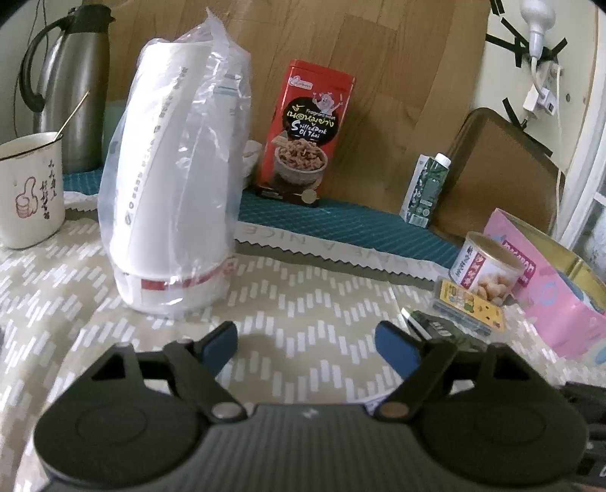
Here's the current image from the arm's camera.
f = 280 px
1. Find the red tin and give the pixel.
[306, 132]
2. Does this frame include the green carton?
yep
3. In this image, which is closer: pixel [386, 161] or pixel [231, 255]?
pixel [231, 255]
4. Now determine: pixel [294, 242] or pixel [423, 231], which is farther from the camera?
pixel [423, 231]
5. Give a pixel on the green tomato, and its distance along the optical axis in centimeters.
can't see any green tomato
